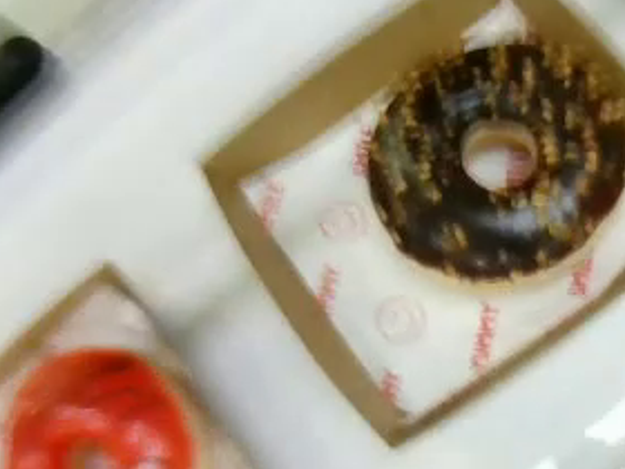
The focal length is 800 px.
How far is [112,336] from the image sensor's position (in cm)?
31.5

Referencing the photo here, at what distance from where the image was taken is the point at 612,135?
25.6 centimetres

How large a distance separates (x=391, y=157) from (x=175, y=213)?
10.6 centimetres

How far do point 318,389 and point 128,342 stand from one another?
0.254ft

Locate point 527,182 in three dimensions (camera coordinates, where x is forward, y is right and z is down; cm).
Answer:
(25.9, 7.0, -1.8)

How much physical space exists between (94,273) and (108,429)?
0.063m

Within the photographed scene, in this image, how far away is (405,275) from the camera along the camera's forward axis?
0.298m

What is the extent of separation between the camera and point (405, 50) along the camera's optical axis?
1.004 ft

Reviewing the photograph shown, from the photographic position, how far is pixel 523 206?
0.253 metres

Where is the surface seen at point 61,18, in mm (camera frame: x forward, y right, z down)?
(361, -120, -102)

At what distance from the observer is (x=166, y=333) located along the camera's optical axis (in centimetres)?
32.2

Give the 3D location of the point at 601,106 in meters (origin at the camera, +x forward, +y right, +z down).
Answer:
(0.261, 0.097, -0.046)

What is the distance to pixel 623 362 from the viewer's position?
0.267 m

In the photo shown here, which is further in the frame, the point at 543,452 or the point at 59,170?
the point at 59,170

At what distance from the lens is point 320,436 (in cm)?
29.6

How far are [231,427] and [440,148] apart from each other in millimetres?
134

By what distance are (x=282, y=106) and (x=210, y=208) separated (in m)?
0.057

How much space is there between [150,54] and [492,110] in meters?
0.165

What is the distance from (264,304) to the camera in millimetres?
314

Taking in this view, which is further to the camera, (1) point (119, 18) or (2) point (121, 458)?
(1) point (119, 18)

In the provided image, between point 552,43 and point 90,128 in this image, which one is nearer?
point 552,43
